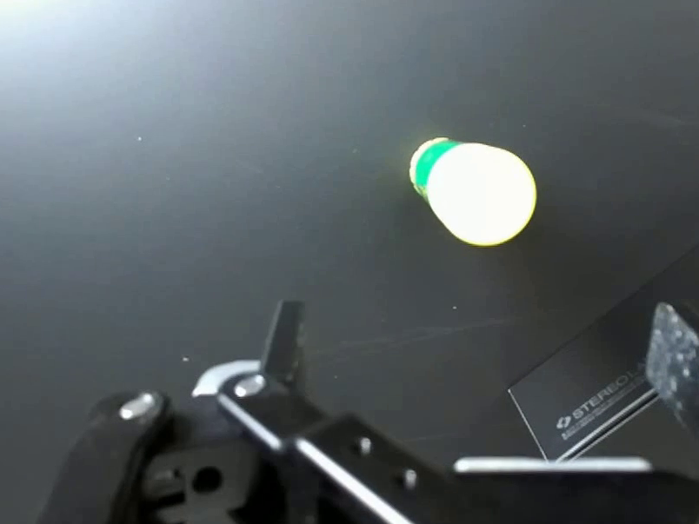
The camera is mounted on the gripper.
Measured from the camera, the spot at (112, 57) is 29.9 centimetres away.
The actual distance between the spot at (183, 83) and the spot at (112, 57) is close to 3.5 centimetres.
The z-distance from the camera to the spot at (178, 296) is 32.5 centimetres.
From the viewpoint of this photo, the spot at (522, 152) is 30.6 centimetres away.
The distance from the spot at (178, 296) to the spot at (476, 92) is 17.8 centimetres.
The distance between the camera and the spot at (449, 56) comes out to 29.6 centimetres.
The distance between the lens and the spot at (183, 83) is 30.1 centimetres.
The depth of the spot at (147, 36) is 29.7 centimetres.
